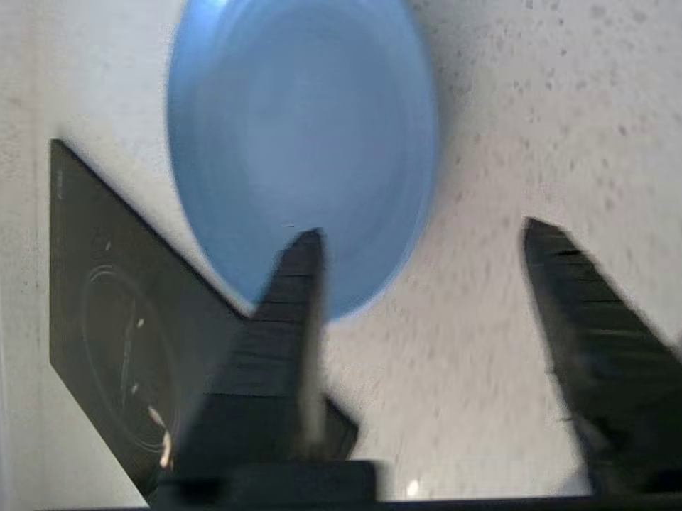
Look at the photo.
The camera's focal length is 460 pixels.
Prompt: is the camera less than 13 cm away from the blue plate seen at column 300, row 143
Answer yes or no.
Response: no

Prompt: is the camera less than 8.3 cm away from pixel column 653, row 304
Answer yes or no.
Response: no

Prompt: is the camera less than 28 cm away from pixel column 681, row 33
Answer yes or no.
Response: yes

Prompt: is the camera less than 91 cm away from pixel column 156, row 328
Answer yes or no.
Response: yes

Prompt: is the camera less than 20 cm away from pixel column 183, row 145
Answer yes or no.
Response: no

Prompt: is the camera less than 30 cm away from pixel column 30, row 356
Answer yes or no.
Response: no

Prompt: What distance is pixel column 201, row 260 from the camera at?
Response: It's about 36.9 cm away.

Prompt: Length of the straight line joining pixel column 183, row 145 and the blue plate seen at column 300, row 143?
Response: Estimated: 9.1 cm.

